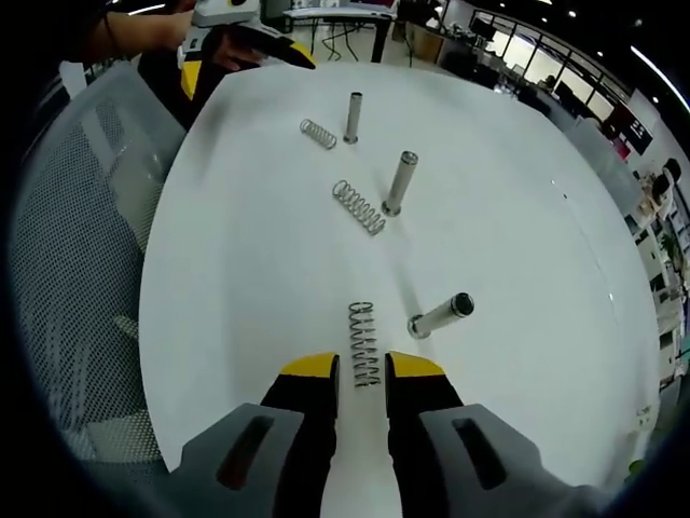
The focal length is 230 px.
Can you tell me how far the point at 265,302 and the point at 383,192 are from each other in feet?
0.433

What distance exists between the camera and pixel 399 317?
0.143m

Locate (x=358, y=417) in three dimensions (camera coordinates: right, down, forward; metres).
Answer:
(0.003, 0.095, 0.110)

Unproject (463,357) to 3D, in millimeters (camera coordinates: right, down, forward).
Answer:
(75, 70, 133)

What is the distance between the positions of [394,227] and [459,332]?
0.095m

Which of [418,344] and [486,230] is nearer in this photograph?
[418,344]

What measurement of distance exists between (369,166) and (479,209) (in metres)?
0.119

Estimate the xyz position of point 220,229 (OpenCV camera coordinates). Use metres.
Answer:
(-0.106, -0.021, 0.158)

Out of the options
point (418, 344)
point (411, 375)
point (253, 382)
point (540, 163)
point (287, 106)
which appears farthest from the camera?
point (540, 163)

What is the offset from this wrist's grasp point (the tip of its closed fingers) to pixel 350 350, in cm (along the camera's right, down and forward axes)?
(-0.6, -0.5, 0.4)

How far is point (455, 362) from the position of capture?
0.429 feet

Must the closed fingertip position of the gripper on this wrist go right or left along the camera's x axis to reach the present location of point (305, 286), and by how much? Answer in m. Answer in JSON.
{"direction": "left", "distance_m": 0.035}

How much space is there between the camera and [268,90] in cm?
29.5

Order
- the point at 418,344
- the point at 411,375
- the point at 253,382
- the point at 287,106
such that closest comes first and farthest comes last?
the point at 411,375 → the point at 253,382 → the point at 418,344 → the point at 287,106

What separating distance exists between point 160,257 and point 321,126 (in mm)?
221

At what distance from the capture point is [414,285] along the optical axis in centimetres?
15.5

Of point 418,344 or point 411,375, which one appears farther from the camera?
point 418,344

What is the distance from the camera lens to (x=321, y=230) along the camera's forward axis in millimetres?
168

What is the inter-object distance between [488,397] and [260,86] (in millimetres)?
519

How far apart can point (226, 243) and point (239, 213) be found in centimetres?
2.9

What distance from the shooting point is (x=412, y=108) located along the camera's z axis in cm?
29.9

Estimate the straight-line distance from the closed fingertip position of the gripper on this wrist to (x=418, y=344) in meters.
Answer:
0.039

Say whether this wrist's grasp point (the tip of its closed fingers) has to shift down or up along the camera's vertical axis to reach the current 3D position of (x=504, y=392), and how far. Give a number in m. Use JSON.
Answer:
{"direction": "down", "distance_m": 0.040}

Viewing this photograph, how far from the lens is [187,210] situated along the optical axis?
163 mm

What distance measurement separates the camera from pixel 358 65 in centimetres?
41.1

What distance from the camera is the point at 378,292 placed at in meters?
0.150
